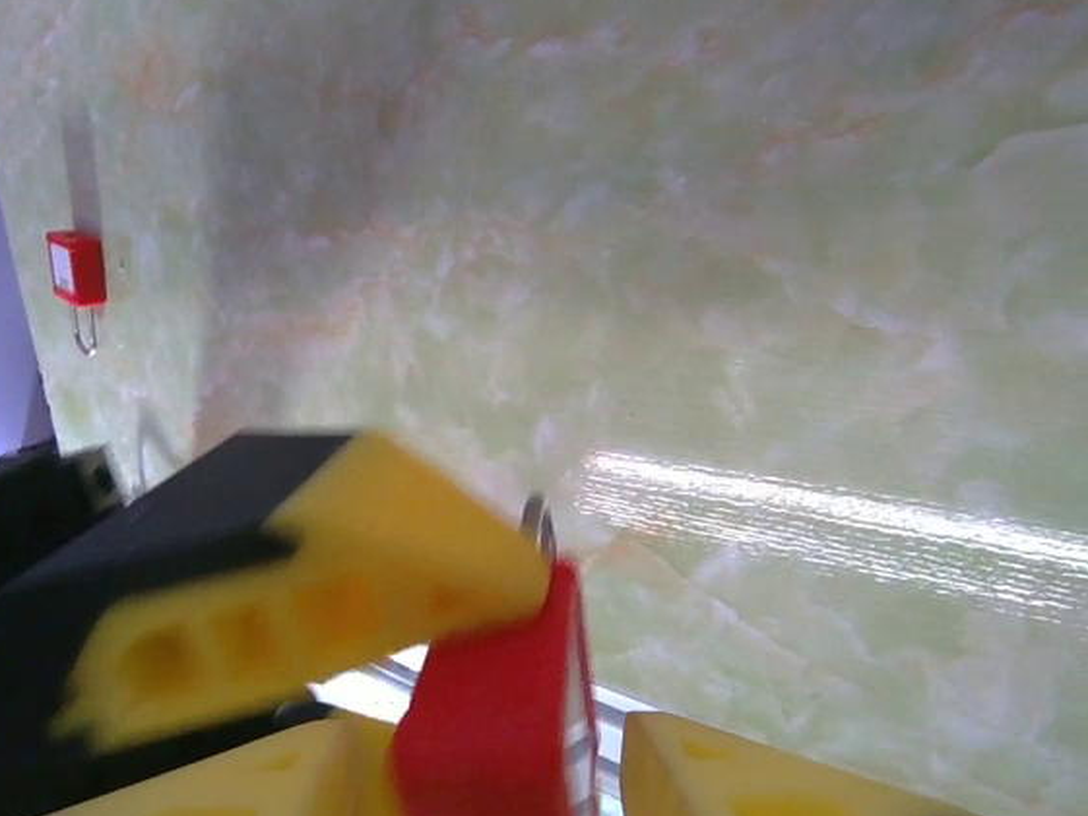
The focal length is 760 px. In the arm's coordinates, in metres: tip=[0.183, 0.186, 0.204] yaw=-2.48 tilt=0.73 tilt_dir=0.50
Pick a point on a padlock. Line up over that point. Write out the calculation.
Padlock: pixel (501, 725)
Going straight down, the gripper lands at: (490, 750)
Offset right in the image ≈ 0.005 m
Offset up in the image ≈ 0.009 m
Image right, in the arm's axes = (cos(yaw), sin(yaw)) = (cos(-2.48), sin(-2.48)) = (-0.789, -0.614)
Image up, in the arm's axes = (-sin(yaw), cos(yaw)) = (0.614, -0.789)
Move = offset right × image right + offset up × image up = 0.005 × (-0.789, -0.614) + 0.009 × (0.614, -0.789) = (0.002, -0.010) m
Target = tip + move = (0.183, 0.186) + (0.002, -0.010) = (0.185, 0.176) m
Length of the move = √(0.002² + (-0.010)²) = 0.010 m
Lined up before moving (within 0.02 m)? 0.010 < 0.02, so yes
